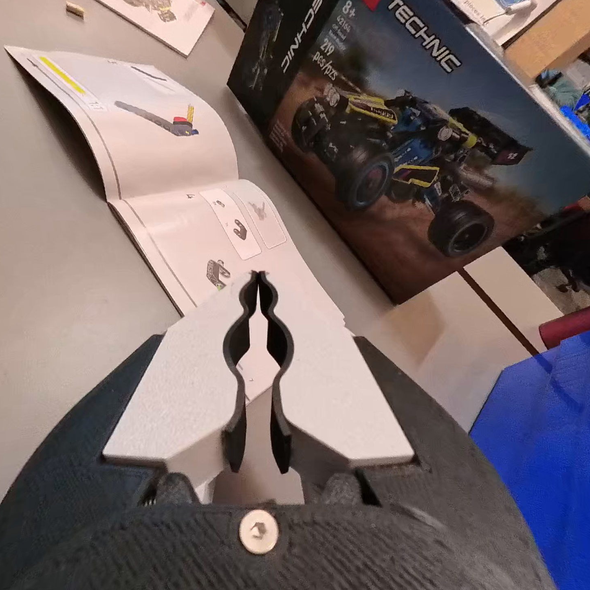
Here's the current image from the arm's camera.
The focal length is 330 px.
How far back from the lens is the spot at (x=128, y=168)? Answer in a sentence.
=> Its depth is about 17.9 cm.
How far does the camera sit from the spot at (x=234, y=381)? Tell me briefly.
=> 7.8 cm from the camera.
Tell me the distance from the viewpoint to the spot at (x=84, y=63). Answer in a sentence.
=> Its depth is about 21.1 cm.
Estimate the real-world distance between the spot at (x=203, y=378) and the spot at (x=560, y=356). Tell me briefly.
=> Estimated: 30.3 cm.
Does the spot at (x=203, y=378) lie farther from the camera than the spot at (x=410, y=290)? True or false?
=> false
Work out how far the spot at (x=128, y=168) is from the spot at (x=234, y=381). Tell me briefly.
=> approx 15.9 cm
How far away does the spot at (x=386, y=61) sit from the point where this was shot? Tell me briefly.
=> Roughly 22.3 cm.
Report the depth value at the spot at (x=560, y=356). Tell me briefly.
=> 27.9 cm, roughly.
